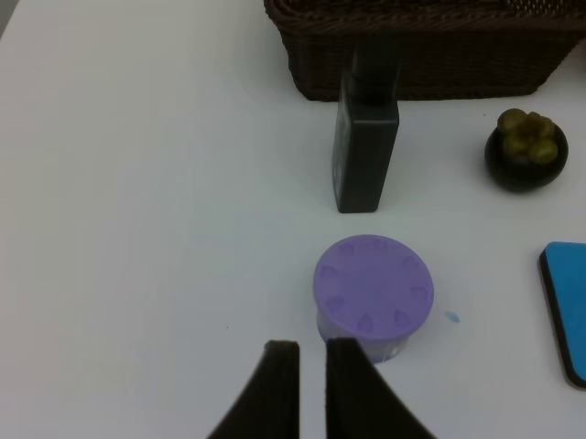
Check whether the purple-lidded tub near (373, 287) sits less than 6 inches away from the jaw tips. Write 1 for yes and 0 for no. 0
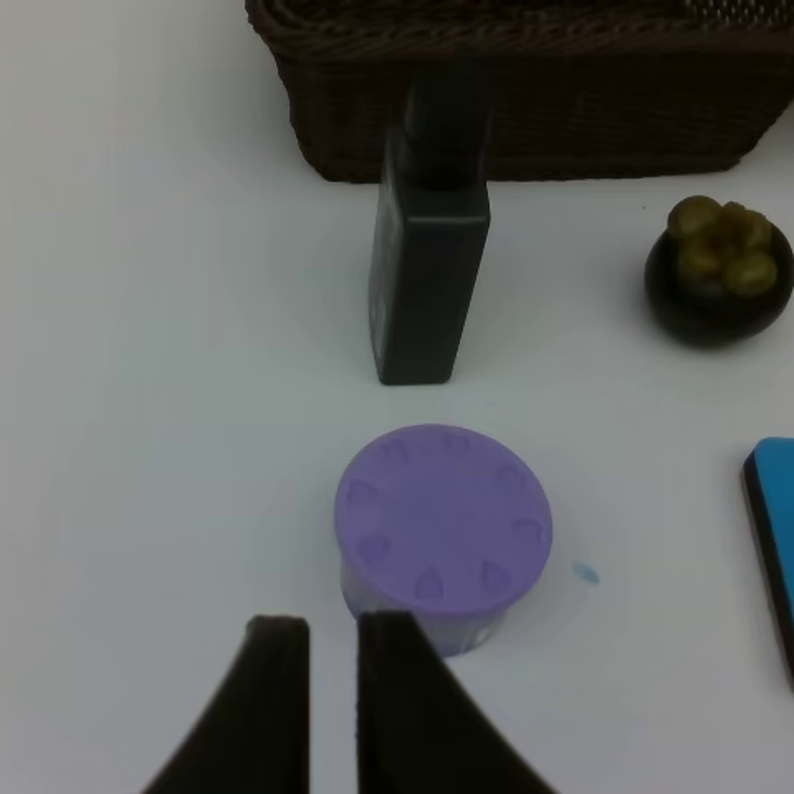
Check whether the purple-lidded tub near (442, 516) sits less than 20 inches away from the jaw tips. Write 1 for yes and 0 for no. 1
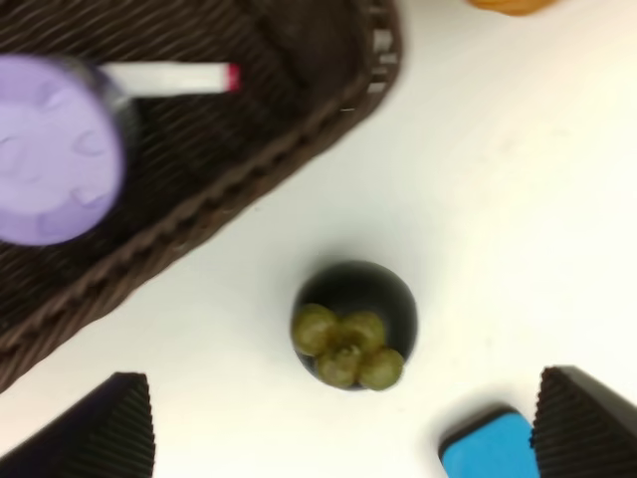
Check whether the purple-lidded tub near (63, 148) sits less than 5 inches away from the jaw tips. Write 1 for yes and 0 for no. 0
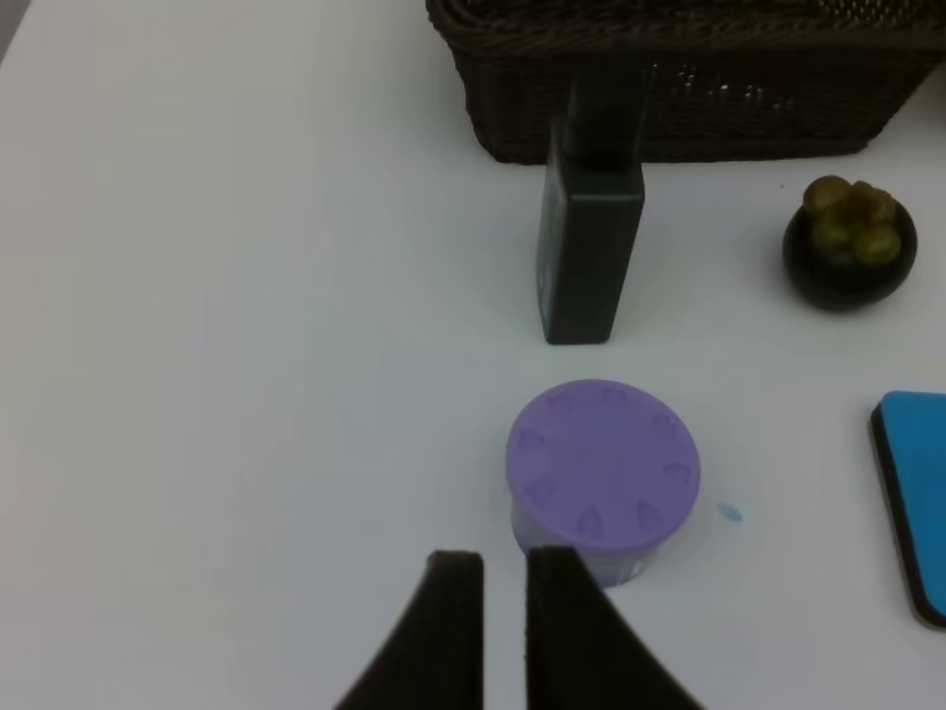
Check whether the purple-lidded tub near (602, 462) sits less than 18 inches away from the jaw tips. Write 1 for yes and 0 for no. 1
